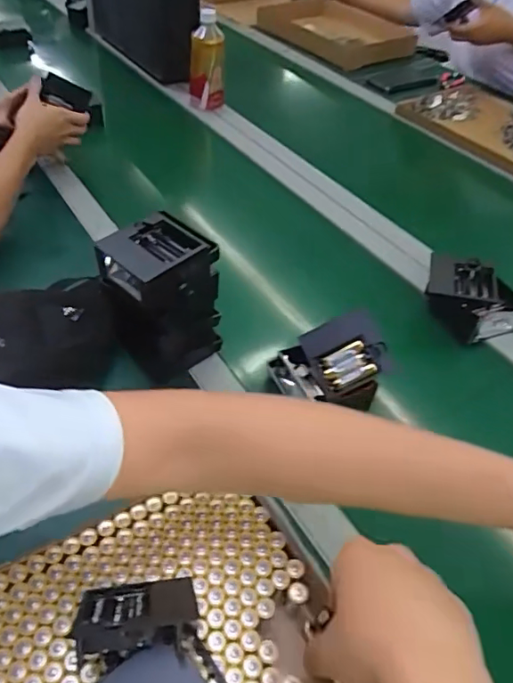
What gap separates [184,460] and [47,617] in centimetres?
16.2

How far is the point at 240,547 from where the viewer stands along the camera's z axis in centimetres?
43.6

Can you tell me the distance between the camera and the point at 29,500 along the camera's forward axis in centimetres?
30.7

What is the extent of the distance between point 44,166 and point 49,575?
71.0 cm

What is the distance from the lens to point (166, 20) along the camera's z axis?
113.7cm

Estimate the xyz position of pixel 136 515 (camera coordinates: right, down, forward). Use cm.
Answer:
(-10.1, 14.5, 44.6)

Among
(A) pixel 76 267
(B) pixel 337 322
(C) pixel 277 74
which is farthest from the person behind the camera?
(C) pixel 277 74

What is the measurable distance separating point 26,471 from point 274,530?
8.75 inches

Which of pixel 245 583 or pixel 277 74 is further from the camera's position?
pixel 277 74

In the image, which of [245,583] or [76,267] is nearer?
[245,583]

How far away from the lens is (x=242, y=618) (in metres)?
0.40

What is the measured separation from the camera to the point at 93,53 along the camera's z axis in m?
1.54

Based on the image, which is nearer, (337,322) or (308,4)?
(337,322)

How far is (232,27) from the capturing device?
162.1 centimetres

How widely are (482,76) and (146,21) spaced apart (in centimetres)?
82.5

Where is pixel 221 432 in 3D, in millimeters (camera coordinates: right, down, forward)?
(-25, 62, 365)

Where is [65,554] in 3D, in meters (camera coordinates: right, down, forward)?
(-0.152, 0.168, 0.421)

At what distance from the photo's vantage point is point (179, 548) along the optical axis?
1.415 ft

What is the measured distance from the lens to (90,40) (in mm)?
1526

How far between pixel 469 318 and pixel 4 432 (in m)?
0.56

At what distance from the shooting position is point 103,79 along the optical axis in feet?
5.01

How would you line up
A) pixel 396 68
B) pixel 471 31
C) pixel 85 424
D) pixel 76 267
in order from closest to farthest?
pixel 85 424
pixel 76 267
pixel 471 31
pixel 396 68

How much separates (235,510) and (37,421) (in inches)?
8.09
